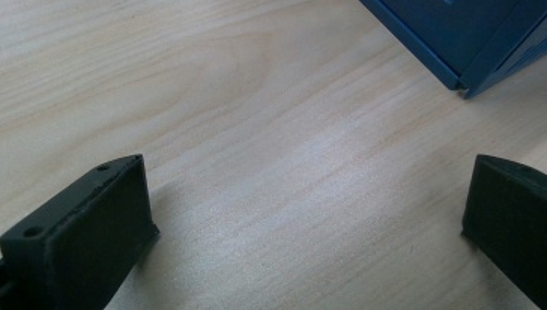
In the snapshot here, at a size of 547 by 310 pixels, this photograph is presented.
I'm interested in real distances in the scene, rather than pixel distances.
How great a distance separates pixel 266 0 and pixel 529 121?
110mm

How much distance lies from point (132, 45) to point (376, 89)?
0.096m

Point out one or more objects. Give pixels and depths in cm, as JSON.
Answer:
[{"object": "rack", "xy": [474, 33], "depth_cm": 10.0}]

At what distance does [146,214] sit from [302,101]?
0.209ft

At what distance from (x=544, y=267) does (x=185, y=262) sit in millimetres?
83

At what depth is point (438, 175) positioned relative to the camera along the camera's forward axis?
10.3 cm

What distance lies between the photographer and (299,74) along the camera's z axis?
4.76 inches

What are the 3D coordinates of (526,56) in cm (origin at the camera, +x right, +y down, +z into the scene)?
(8.4, -3.3, 10.7)

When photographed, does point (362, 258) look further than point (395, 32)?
No

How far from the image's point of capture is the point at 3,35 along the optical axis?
0.131m

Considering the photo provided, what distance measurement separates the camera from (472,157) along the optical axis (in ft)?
0.347

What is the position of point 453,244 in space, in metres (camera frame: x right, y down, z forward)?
(0.052, 0.026, 0.094)

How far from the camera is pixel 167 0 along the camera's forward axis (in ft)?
0.456

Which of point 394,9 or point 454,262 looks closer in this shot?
point 454,262

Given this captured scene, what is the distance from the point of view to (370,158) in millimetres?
106

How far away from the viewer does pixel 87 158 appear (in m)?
0.107

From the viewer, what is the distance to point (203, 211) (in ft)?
0.325

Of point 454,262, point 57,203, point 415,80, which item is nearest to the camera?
point 57,203
